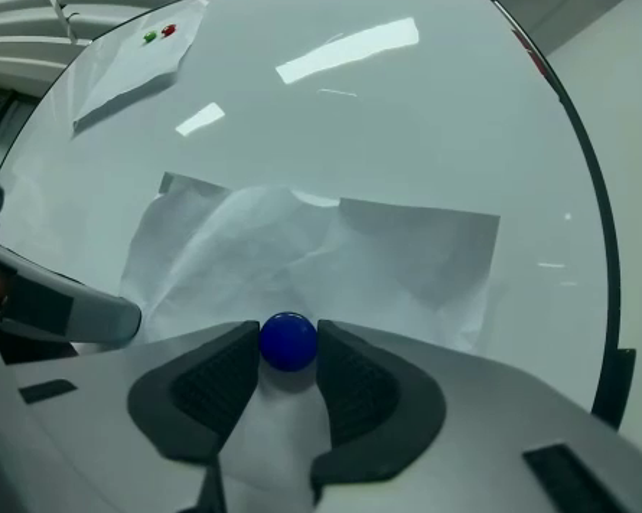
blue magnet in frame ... 1.
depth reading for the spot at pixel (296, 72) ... 148mm.
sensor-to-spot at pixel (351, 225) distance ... 121mm.
